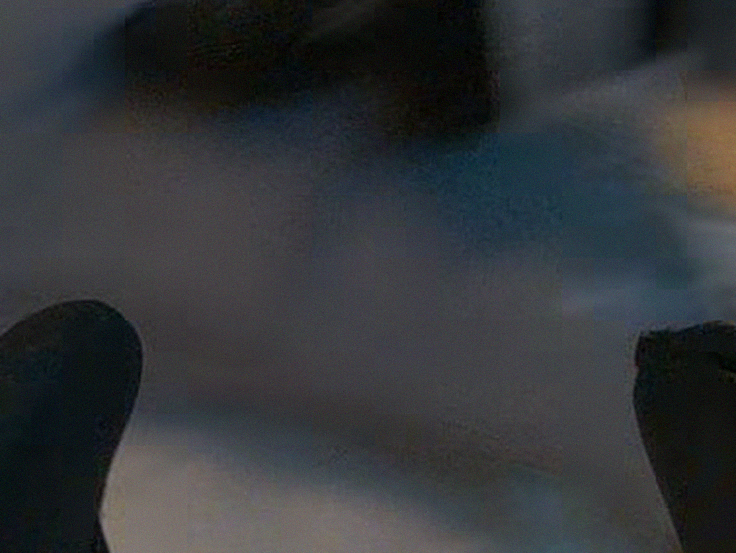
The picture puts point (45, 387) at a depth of 7.3cm.
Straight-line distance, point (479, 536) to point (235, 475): 10.1cm.
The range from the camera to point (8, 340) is 8.3cm.
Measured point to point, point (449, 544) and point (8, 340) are 25.3cm apart.
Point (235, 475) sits 28.4cm from the camera.
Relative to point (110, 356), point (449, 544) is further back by 21.6cm.
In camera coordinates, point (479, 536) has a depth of 31.4cm.
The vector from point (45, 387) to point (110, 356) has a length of 1.7cm.
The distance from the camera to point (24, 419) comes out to 6.8cm.
